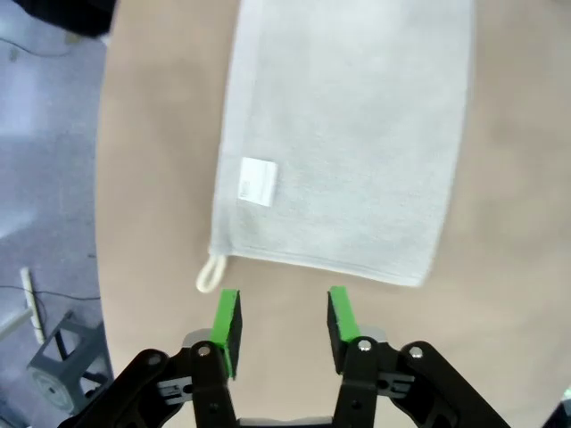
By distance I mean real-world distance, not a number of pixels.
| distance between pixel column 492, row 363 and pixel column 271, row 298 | 9.7 inches |
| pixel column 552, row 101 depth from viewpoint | 7.7 inches |
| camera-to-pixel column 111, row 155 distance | 9.5 inches |
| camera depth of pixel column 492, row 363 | 10.6 inches |
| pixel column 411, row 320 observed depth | 10.2 inches |
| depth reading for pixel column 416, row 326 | 10.3 inches |
